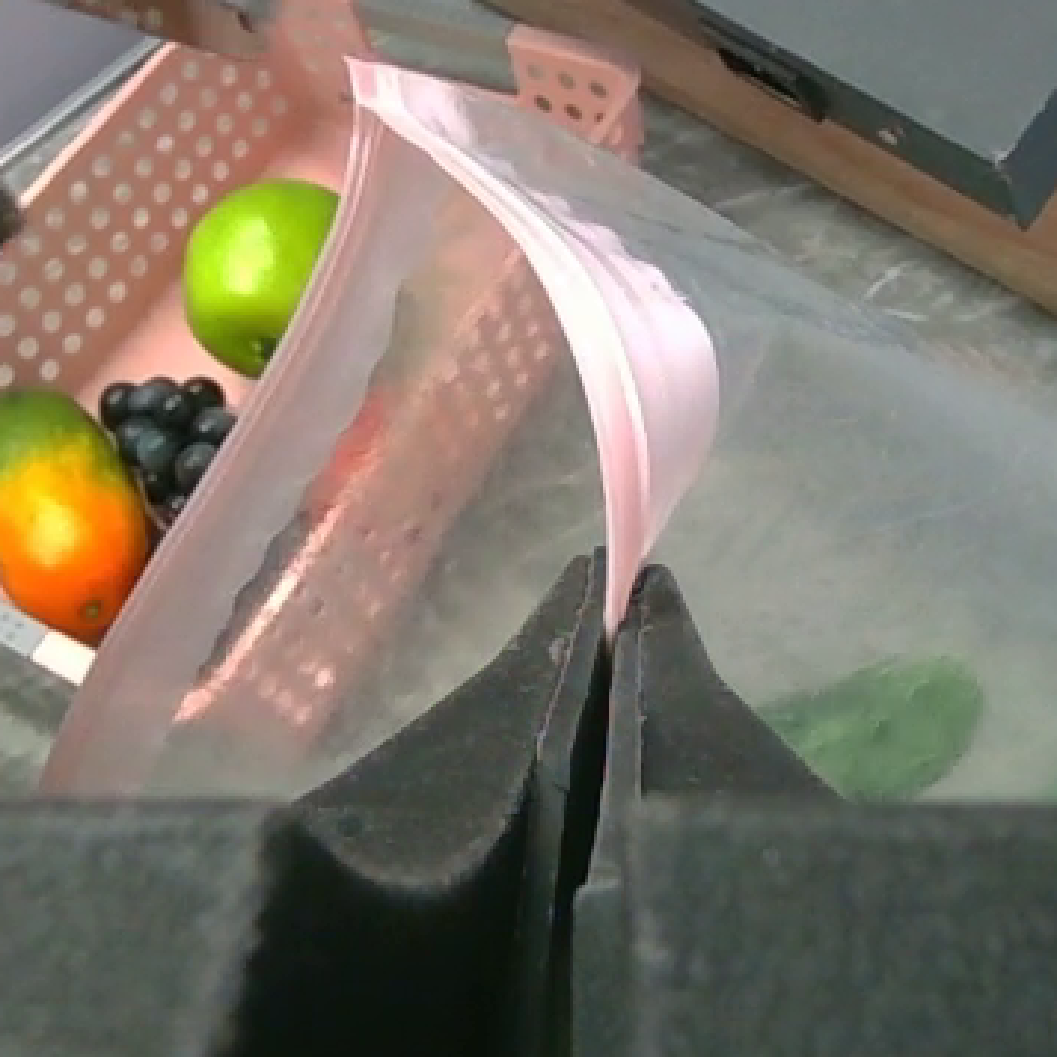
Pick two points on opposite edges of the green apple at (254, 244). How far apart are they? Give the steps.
Physical size ~ 7.3 cm
Opposite edges: (208, 353), (283, 178)
Size in pixels = sqrt((283 - 208)**2 + (353 - 178)**2) = 190 px
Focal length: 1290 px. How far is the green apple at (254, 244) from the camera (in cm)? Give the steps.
Depth = focal length * physical size / size in pixels = 1290 * 7.3 / 190 = 49.6 cm
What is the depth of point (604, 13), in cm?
62.0
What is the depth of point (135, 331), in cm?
56.7
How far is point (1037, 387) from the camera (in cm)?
49.0
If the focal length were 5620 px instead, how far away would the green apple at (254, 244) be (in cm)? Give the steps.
Depth = focal length * physical size / size in pixels = 5620 * 7.3 / 190 = 215.9 cm
